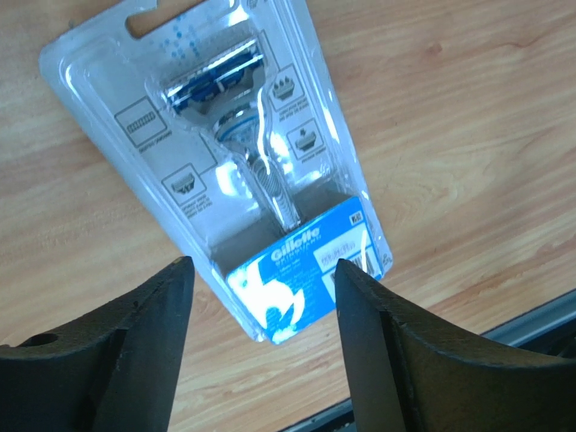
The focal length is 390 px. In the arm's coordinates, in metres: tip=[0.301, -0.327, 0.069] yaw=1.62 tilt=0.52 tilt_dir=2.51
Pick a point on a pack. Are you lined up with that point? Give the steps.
Pack: pixel (224, 162)
Going straight down, the gripper lands at: (228, 209)
Offset right in the image ≈ -0.001 m
Offset up in the image ≈ 0.025 m
Image right, in the arm's axes = (cos(yaw), sin(yaw)) = (cos(1.62), sin(1.62)) = (-0.049, 0.999)
Image up, in the arm's axes = (-sin(yaw), cos(yaw)) = (-0.999, -0.049)
Move = offset right · image right + offset up · image up = -0.001 · (-0.049, 0.999) + 0.025 · (-0.999, -0.049) = (-0.025, -0.002) m
New position = tip + move = (0.301, -0.327) + (-0.025, -0.002) = (0.276, -0.329) m
Length of the move = √((-0.025)² + (-0.002)²) = 0.025 m
Lined up (within 0.02 m)? 0.025 ≥ 0.02, so no
